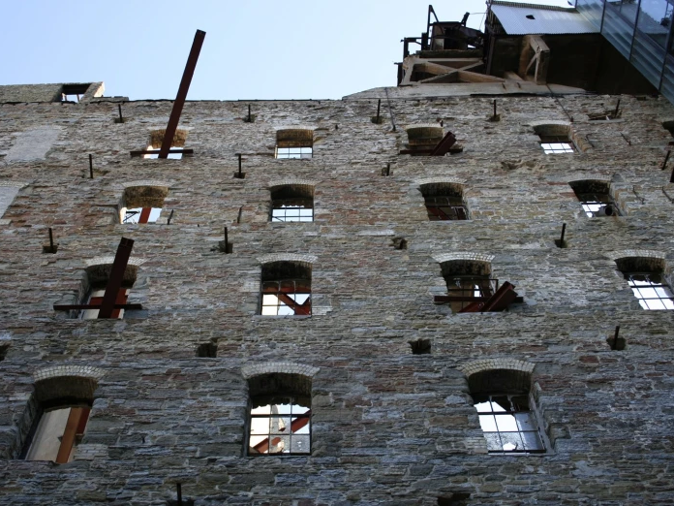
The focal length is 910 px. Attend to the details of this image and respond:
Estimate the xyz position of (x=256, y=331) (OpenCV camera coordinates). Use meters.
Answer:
(-1.24, 1.20, 13.96)

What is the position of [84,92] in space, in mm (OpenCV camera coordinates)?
(-7205, -4578, 25839)

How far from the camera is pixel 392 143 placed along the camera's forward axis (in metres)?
21.0

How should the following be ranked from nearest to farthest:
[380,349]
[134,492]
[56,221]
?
[134,492] < [380,349] < [56,221]

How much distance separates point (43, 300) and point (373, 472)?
6605 mm

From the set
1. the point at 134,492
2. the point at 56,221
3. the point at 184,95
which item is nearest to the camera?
the point at 134,492

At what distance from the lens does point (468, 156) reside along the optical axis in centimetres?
2023

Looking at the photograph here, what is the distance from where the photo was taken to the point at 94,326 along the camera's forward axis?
14.0m

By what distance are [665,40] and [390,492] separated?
13.7 m

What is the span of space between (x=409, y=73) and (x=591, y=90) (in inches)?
229

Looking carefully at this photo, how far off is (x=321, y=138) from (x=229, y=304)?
7718 millimetres

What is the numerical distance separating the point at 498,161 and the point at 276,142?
203 inches

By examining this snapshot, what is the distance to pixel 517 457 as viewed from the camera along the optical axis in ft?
37.6

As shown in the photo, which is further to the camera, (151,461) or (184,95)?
(184,95)

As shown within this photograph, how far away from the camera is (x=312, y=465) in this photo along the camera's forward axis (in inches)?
444

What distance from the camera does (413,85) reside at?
1026 inches

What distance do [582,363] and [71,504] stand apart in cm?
726

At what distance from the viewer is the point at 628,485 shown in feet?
35.9

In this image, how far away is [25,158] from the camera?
66.2ft

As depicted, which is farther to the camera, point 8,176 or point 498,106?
point 498,106

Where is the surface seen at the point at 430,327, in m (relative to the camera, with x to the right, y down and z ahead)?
(1.44, 1.14, 14.06)

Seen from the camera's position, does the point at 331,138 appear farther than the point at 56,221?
Yes

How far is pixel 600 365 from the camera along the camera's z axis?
516 inches
